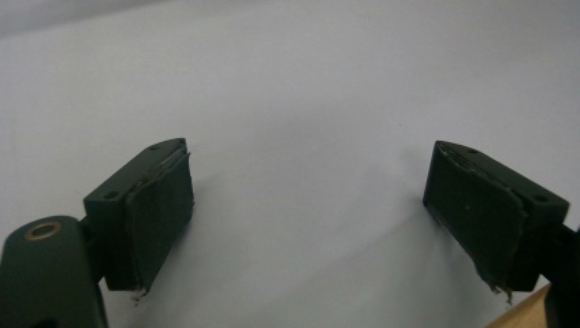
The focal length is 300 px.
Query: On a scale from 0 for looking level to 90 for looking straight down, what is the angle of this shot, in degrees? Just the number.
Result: 57
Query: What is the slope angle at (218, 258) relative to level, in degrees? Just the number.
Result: 0
